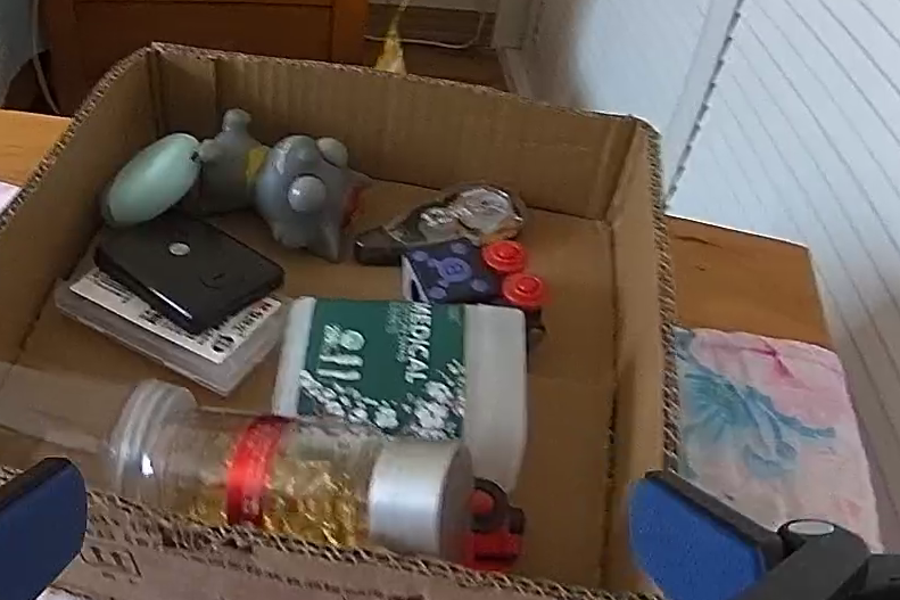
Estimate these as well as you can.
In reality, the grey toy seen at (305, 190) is 0.045 metres wide.
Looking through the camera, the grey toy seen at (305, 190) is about 0.364 metres away.
